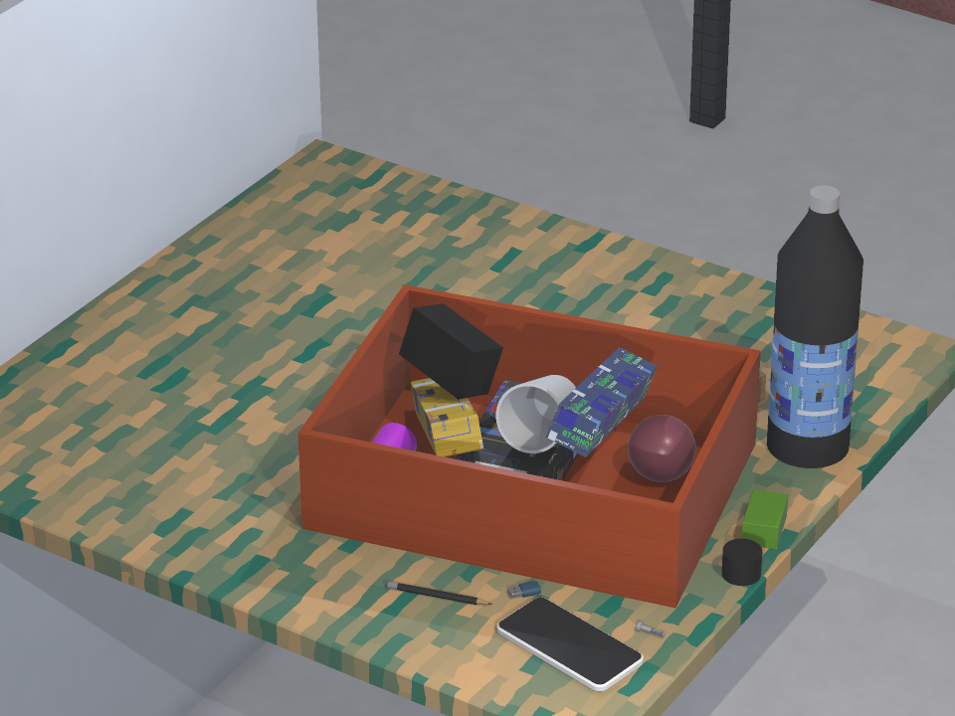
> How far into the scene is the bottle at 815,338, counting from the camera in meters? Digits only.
3.05
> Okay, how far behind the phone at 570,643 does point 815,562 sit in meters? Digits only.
1.27
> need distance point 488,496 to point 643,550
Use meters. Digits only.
0.16
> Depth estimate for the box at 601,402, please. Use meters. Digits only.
2.98
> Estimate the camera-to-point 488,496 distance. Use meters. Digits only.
2.95
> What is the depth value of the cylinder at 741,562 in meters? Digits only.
2.96
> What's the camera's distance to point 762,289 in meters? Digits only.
3.44
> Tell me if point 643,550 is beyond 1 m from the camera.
Yes.
